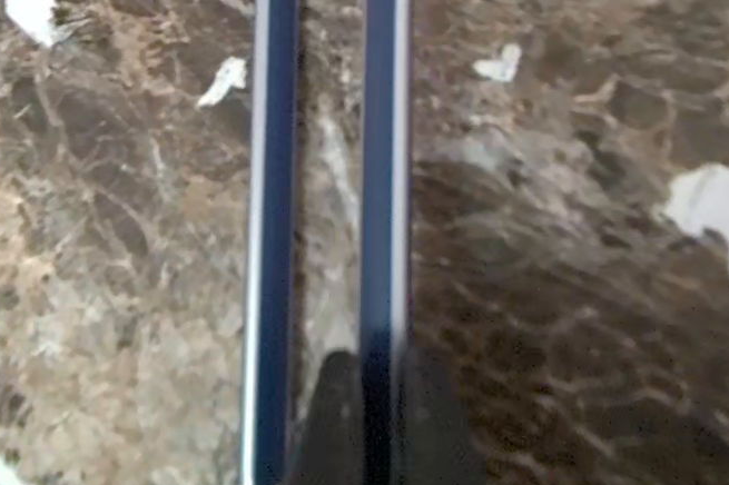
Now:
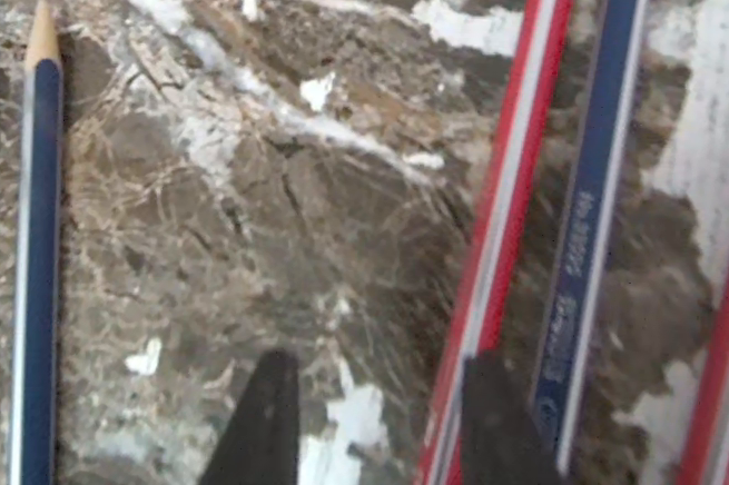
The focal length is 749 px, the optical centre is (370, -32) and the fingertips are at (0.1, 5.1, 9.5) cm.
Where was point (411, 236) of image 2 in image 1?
out of view
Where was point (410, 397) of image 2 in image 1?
out of view
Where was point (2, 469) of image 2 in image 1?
[319, 165]
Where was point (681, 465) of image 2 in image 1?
out of view
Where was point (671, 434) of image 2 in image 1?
out of view
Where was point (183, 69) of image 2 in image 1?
out of view
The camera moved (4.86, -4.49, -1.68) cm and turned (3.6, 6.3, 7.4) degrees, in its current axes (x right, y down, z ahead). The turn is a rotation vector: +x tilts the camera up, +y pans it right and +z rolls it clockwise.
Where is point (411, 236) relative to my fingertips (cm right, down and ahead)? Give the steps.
Match in image 1: out of view, so can't triangulate
Estimated depth: about 12.4 cm
Right of the camera: about 0.7 cm
Down from the camera: about 4.1 cm
From the fingertips = (right, down, depth) - fingertips = (0.7, 4.1, 12.4) - (0.1, 5.1, 9.5) = (0.6, -1.0, 2.9) cm
Would the fingertips close on that exact spot? no
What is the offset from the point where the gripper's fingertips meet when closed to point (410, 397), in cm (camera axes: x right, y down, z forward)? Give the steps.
Match in image 1: out of view, so can't triangulate
Estimated depth: about 11.8 cm
Right of the camera: about 0.6 cm
Down from the camera: about 6.3 cm
From the fingertips = (right, down, depth) - fingertips = (0.6, 6.3, 11.8) - (0.1, 5.1, 9.5) = (0.5, 1.2, 2.3) cm
Would the fingertips close on that exact spot? no
